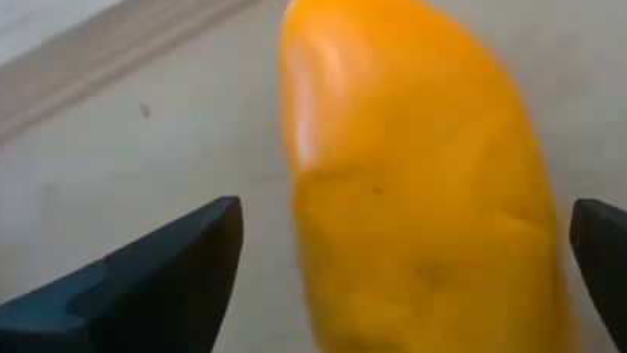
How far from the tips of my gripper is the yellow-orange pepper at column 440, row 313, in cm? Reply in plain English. Right now, the yellow-orange pepper at column 440, row 313 is 2.1 centimetres from the gripper tips.
